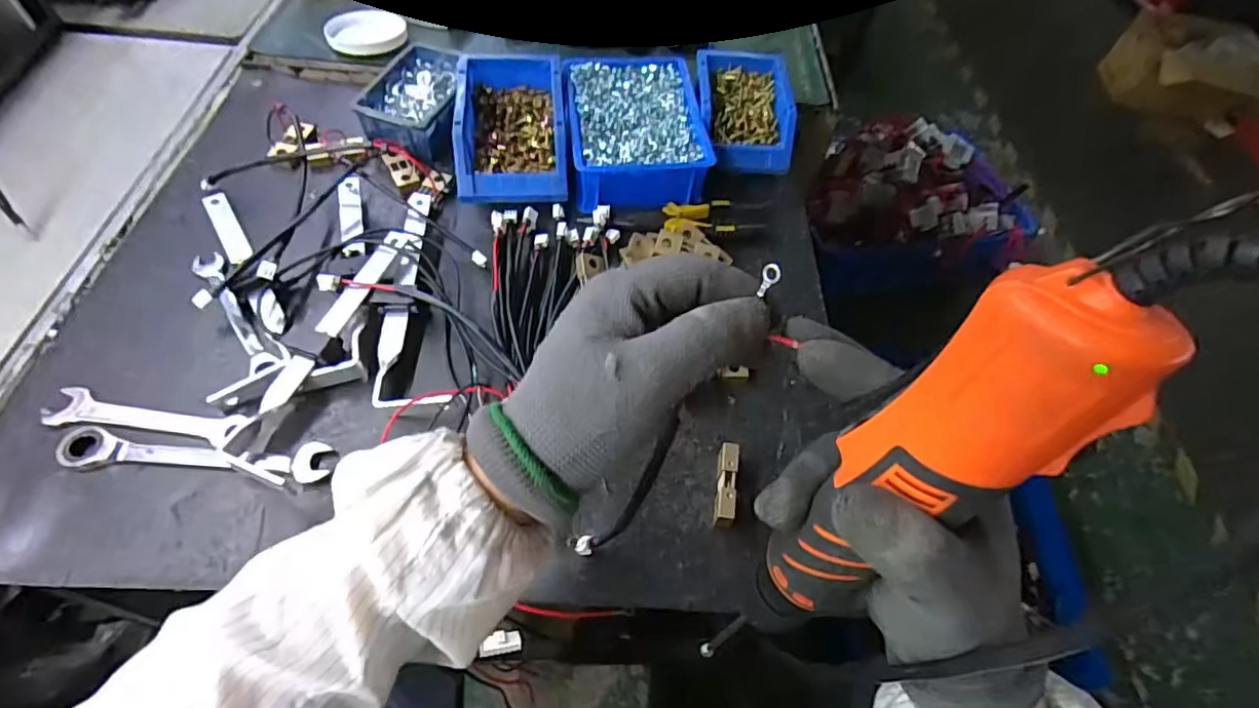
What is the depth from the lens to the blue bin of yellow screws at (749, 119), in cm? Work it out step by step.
Opposite edges: (746, 51), (746, 173)
Real size parallel to the image plane: about 14.4 cm
Size in the image = 173 - 51 = 122 px
Focal length: about 590 px
Distance = focal length * real size / size in the image = 590 * 14.4 / 122 = 69.6 cm
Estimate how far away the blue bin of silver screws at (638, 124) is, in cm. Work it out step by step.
Opposite edges: (638, 57), (638, 208)
Real size parallel to the image plane: about 17.3 cm
Size in the image = 208 - 57 = 151 px
Distance = focal length * real size / size in the image = 590 * 17.3 / 151 = 67.6 cm
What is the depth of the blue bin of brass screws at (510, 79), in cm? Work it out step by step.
Opposite edges: (510, 55), (510, 204)
Real size parallel to the image plane: about 16.4 cm
Size in the image = 204 - 55 = 149 px
Distance = focal length * real size / size in the image = 590 * 16.4 / 149 = 64.9 cm
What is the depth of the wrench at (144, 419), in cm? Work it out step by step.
Opposite edges: (42, 410), (229, 433)
Real size parallel to the image plane: about 15.3 cm
Size in the image = sqrt((229 - 42)^2 + (433 - 410)^2) = 188 px
Distance = focal length * real size / size in the image = 590 * 15.3 / 188 = 48.0 cm
